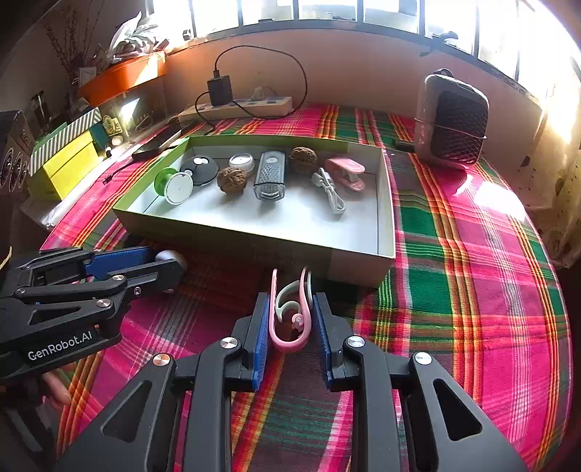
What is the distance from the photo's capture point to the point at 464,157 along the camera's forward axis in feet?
0.739

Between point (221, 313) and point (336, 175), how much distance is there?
0.545 ft

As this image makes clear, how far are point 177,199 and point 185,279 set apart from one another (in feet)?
0.308

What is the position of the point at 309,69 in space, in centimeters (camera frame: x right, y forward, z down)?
(4.6, 39.2, -39.2)

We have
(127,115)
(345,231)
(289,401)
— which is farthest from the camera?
(127,115)

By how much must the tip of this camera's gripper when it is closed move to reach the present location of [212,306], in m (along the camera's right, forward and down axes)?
(-0.053, 0.012, 0.006)

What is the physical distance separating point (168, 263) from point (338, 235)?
127mm

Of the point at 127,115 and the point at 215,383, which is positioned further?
the point at 127,115

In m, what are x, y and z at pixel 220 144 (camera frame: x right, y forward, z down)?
(-0.085, 0.250, -0.124)

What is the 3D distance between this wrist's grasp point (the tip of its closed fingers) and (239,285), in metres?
0.042

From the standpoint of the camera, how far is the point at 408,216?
0.620 feet

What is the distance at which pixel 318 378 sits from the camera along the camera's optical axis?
109mm

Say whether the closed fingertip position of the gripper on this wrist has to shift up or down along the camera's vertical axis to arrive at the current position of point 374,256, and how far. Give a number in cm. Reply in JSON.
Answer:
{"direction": "up", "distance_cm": 2.9}

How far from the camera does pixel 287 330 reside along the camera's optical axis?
11.3cm

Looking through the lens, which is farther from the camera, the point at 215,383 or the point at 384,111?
the point at 384,111

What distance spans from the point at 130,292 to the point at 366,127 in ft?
1.314

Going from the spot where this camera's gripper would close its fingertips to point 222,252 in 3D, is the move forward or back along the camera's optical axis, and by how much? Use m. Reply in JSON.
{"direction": "forward", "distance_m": 0.029}

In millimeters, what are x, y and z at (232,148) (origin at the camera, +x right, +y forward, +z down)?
(-69, 250, -116)

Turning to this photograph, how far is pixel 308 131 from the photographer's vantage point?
0.320 m

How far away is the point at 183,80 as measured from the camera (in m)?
0.447

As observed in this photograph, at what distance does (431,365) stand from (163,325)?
0.515ft

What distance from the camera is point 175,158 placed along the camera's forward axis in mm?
237

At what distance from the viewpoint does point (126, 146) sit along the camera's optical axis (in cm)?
40.1

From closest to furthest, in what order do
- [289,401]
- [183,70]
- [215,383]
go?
[215,383], [289,401], [183,70]

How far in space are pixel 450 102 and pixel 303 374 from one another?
322 mm

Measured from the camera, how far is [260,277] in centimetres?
15.5

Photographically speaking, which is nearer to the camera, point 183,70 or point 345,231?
point 345,231
